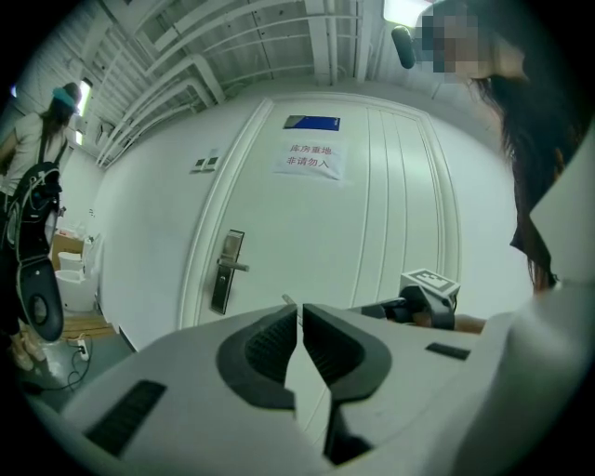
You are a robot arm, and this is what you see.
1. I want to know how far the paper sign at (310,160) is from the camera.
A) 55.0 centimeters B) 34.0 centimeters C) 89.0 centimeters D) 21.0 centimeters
A
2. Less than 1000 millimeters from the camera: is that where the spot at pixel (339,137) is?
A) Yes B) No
A
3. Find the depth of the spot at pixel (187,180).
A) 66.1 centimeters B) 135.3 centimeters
A
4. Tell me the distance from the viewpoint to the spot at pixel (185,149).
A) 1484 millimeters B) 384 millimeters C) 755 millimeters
C
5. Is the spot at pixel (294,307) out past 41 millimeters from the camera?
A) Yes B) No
A
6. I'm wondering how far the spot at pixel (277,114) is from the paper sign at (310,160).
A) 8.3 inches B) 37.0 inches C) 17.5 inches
C
